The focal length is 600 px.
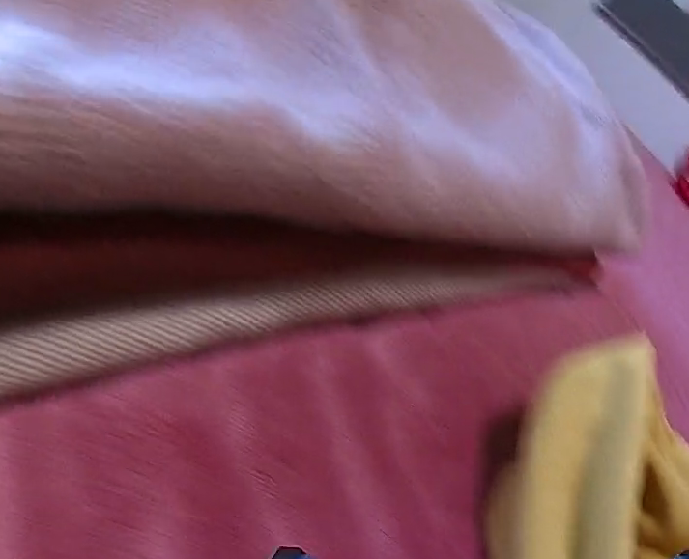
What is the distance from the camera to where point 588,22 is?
5.113 feet

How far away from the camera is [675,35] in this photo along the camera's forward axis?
1.465 metres

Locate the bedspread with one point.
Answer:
[70, 542]

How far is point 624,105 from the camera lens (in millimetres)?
1573

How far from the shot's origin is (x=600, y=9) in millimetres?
1534

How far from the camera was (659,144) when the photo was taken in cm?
154.8
